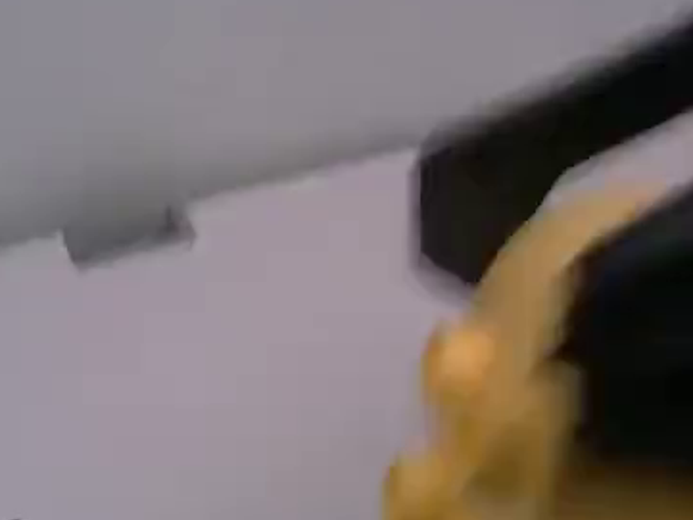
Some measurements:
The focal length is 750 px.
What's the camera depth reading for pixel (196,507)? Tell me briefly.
Around 12.2 inches.

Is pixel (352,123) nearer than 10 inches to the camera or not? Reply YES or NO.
NO.

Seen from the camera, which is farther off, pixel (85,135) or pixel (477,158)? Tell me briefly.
The more distant is pixel (85,135).

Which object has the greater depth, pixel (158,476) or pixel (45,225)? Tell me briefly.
Pixel (45,225).

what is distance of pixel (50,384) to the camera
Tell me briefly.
13.8 inches from the camera.

